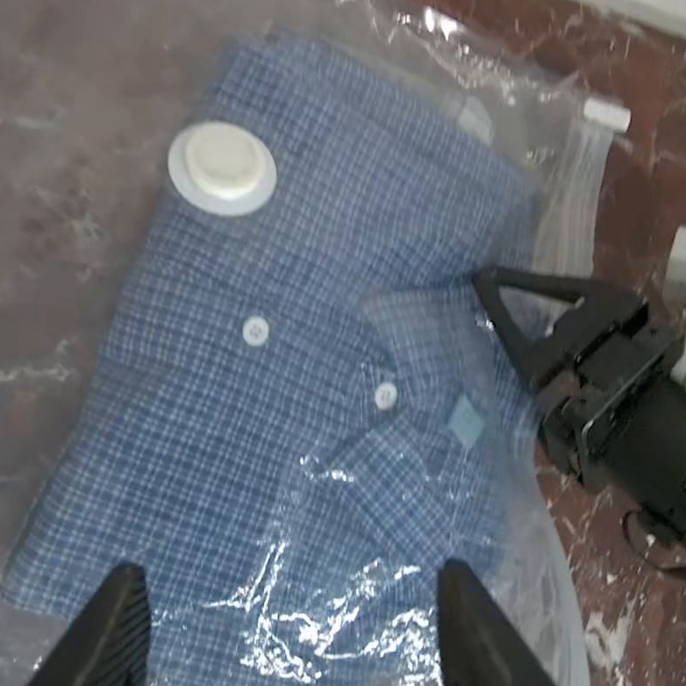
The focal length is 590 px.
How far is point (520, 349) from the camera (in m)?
0.309
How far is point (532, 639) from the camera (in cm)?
36.0
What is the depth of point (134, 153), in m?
0.320
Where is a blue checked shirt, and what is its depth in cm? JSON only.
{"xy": [290, 501], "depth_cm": 27.0}
